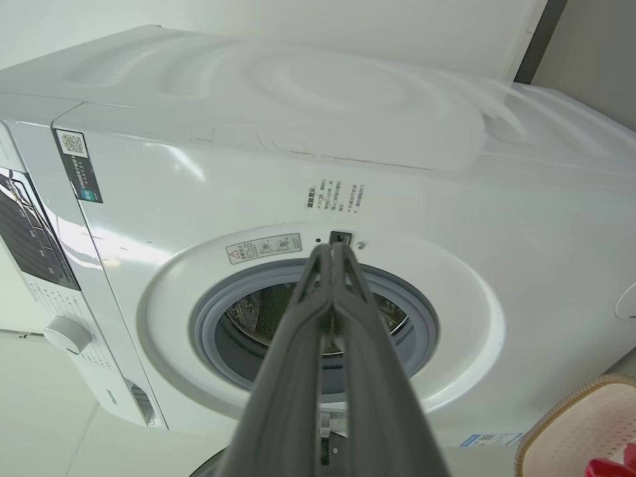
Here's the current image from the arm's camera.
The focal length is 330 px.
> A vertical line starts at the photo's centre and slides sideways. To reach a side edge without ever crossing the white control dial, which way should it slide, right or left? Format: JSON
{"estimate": "right"}
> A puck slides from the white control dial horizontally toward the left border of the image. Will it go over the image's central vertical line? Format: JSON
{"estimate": "no"}
